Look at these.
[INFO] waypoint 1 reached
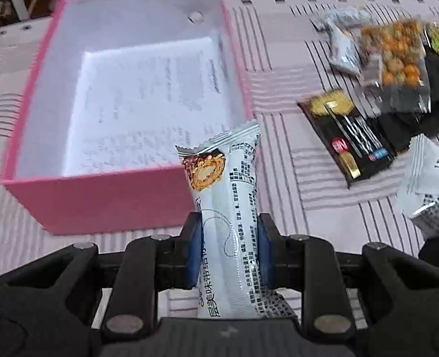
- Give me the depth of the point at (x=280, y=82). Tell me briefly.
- The point at (x=280, y=82) sits about 43.1 cm away.
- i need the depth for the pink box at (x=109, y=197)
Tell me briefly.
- That's 27.6 cm.
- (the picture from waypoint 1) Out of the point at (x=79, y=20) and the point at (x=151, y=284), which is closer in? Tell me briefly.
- The point at (x=151, y=284) is closer to the camera.
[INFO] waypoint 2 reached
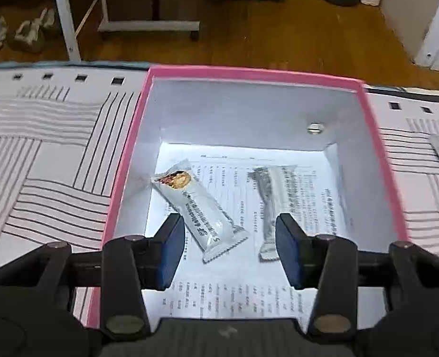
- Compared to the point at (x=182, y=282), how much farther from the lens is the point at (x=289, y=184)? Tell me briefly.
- Just about 5.1 cm.
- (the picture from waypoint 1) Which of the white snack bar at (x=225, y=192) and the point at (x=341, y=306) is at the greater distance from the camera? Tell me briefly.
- The white snack bar at (x=225, y=192) is further.
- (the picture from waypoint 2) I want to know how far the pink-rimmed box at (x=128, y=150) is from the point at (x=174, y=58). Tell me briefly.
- It comes to 97.6 cm.
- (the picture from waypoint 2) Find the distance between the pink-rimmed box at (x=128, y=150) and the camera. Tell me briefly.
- I'd estimate 26.2 cm.
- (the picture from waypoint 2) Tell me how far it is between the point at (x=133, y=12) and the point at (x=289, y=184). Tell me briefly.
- Approximately 117.2 cm.
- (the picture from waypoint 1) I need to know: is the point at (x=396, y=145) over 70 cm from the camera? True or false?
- false
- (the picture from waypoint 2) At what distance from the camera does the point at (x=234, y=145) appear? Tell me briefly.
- The depth is 39.8 cm.
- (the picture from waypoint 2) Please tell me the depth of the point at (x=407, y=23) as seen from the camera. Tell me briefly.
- About 125.7 cm from the camera.
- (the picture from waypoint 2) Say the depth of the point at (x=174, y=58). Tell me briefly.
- About 115.5 cm.
